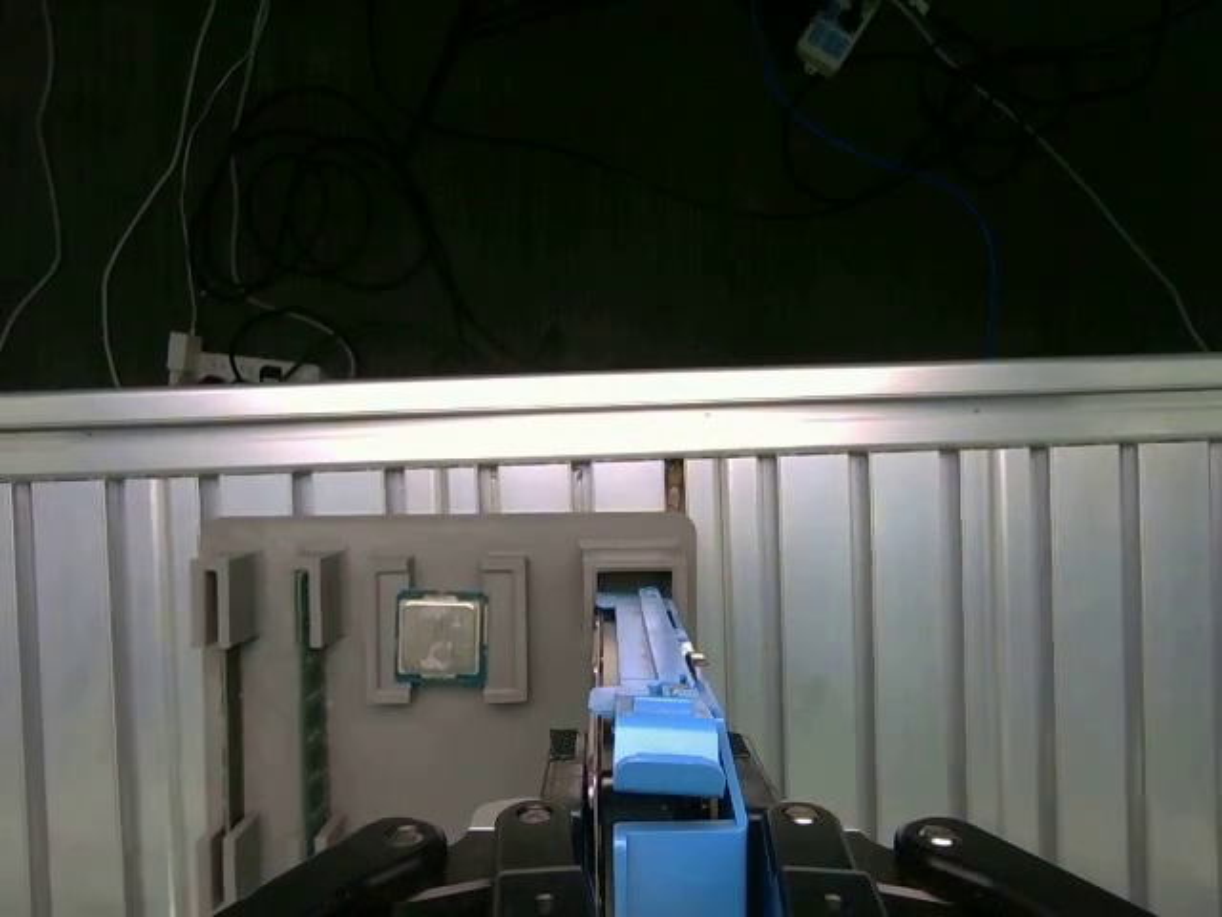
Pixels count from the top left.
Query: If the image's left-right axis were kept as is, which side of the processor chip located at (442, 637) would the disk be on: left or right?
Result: right
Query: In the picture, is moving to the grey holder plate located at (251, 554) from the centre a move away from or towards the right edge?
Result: away from
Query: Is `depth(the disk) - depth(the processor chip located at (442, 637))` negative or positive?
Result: negative
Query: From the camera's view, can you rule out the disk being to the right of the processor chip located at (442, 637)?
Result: no
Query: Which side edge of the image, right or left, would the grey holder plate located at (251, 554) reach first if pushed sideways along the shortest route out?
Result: left
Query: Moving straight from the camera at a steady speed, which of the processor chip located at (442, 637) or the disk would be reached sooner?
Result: the disk
